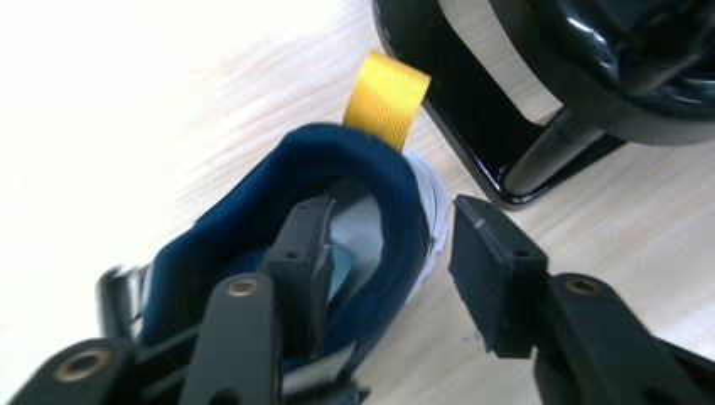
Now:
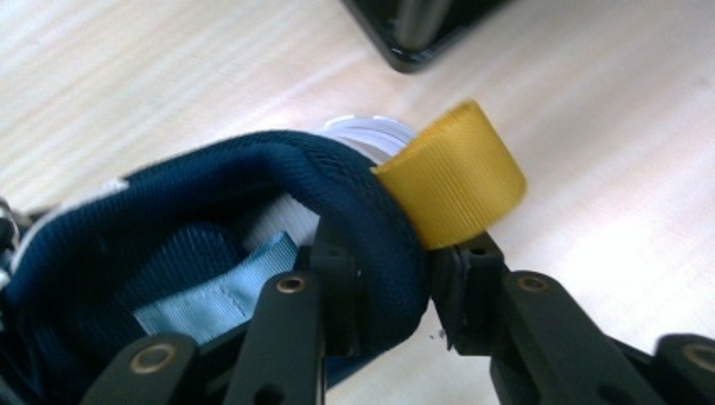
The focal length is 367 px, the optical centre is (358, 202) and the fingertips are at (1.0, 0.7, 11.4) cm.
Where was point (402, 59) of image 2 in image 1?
[502, 199]
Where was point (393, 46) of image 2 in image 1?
[497, 187]
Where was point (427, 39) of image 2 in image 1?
[533, 188]
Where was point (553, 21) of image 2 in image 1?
[639, 174]
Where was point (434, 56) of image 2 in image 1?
[531, 199]
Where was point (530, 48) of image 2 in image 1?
[617, 196]
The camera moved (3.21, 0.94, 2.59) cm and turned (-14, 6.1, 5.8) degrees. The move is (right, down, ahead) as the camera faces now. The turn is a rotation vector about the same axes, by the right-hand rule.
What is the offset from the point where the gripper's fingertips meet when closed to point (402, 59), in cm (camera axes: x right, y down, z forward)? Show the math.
Match in image 1: (502, 199)
Lens distortion: small
Without the rotation = (502, 199) rotated by (14, -6.1, -5.8) degrees = (457, 96)
Parallax in x = 457 - 402 = 55 px
Pixels from centre = 457 - 358 = 99 px
Depth = (focal length · move right - pixels from centre · move ahead) / parallax = (367 · 3.21 - 99 · 2.59) / 55 = (1178.07 - 256.41) / 55 = 921.66 / 55 = 16.8 cm
Right of the camera = (x - centre x) · depth / focal length = (402 - 358) · 16.8 / 367 = 2.0 cm
Down from the camera = (y - centre y) · depth / focal length = (59 - 202) · 16.8 / 367 = -6.5 cm
Offset = (right, down, depth) - fingertips = (2.0, -6.5, 16.8) - (1.0, 0.7, 11.4) = (1.0, -7.2, 5.4) cm
Is that point where the fingertips would close? no
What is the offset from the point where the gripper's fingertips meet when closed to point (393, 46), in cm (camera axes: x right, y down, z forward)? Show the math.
Match in image 1: (497, 187)
Lens distortion: small
Without the rotation = (497, 187) rotated by (14, -6.1, -5.8) degrees = (452, 84)
Parallax in x = 452 - 393 = 59 px
Pixels from centre = 452 - 358 = 94 px
Depth = (focal length · move right - pixels from centre · move ahead) / parallax = (367 · 3.21 - 94 · 2.59) / 59 = (1178.07 - 243.46) / 59 = 934.61 / 59 = 15.8 cm
Right of the camera = (x - centre x) · depth / focal length = (393 - 358) · 15.8 / 367 = 1.5 cm
Down from the camera = (y - centre y) · depth / focal length = (46 - 202) · 15.8 / 367 = -6.7 cm
Offset = (right, down, depth) - fingertips = (1.5, -6.7, 15.8) - (1.0, 0.7, 11.4) = (0.5, -7.4, 4.4) cm
Is that point where the fingertips would close? no
